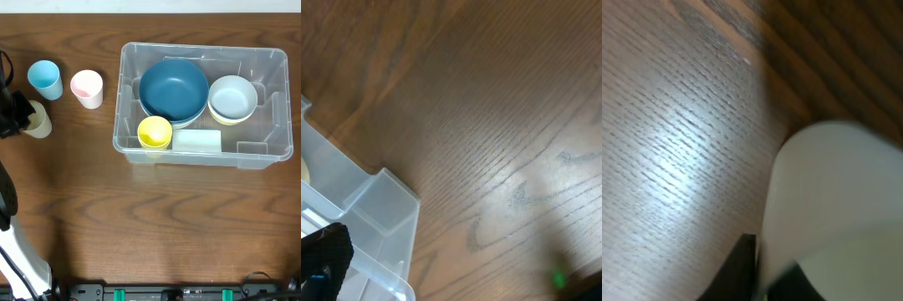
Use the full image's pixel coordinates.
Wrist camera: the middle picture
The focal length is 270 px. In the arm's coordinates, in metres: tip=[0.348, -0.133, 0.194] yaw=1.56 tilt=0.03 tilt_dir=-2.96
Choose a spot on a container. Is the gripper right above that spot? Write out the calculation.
Container: at (337, 184)
Where the gripper would land: (479, 106)
Offset right in the picture ≈ -0.173 m
Offset up in the picture ≈ -0.099 m
Picture right, in the arm's axes = (cos(yaw), sin(yaw)) = (cos(1.56), sin(1.56)) = (0.011, 1.000)
Picture up, in the arm's axes = (-sin(yaw), cos(yaw)) = (-1.000, 0.011)
Move = offset right * picture right + offset up * picture up = -0.173 * (0.011, 1.000) + (-0.099) * (-1.000, 0.011) = (0.097, -0.174) m
New position = tip + move = (0.348, -0.133) + (0.097, -0.174) = (0.445, -0.307) m
Length of the move = sqrt(0.097^2 + (-0.174)^2) = 0.199 m
Lined up (within 0.02 m)? 0.199 >= 0.02, so no
